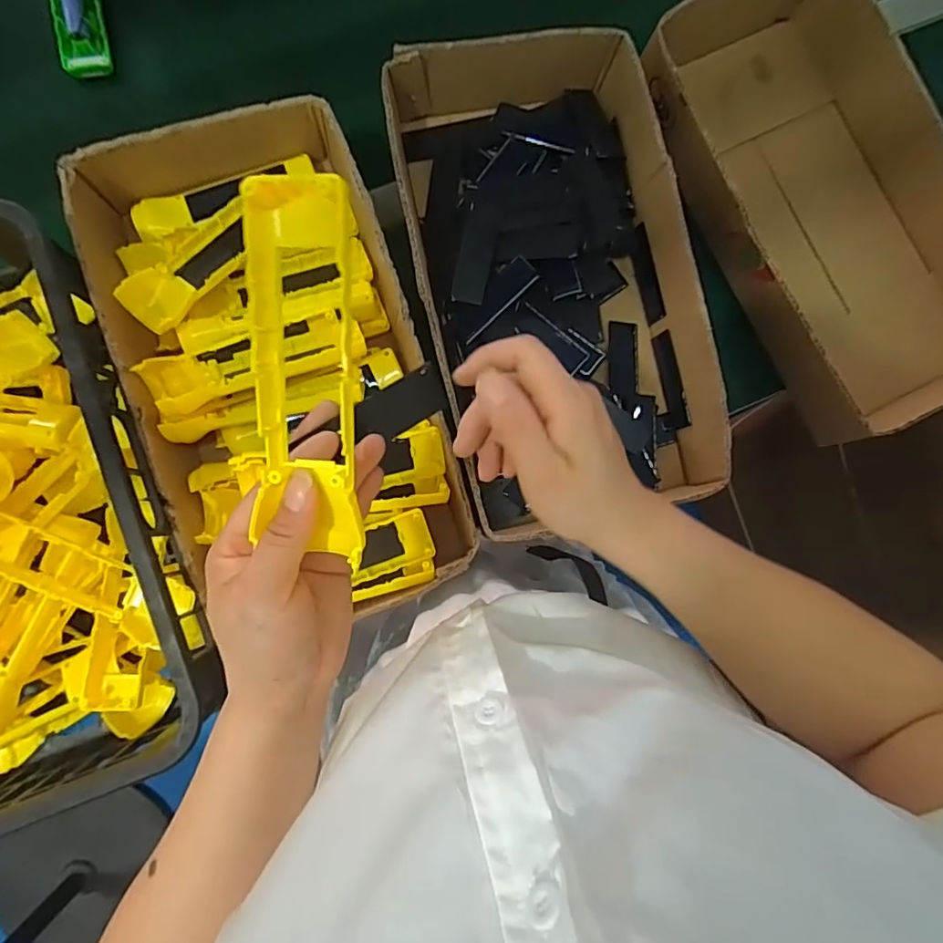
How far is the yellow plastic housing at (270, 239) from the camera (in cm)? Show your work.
Edge pixels: (299, 172), (311, 552)
Physical size ≈ 16.5 cm
Apparent size = √((311 − 299)² + (552 − 172)²) = 380 px
Focal length ≈ 560 px
Depth = focal length × physical size ÷ apparent size = 560 × 16.5 ÷ 380 = 24.3 cm
